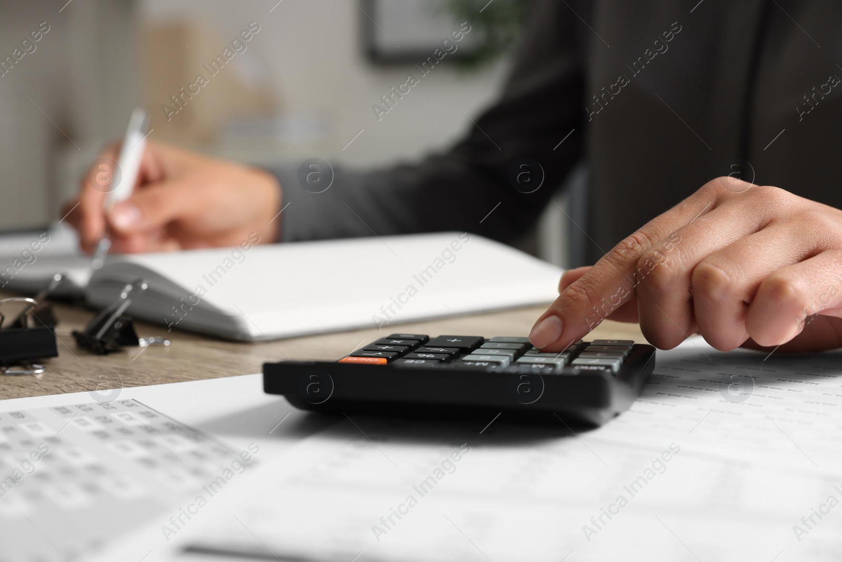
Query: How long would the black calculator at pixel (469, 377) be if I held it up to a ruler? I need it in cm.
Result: about 12.4 centimetres
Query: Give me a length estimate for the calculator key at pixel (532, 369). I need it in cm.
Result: about 1.9 centimetres
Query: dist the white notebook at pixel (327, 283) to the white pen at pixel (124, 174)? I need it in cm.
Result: about 22.6 centimetres
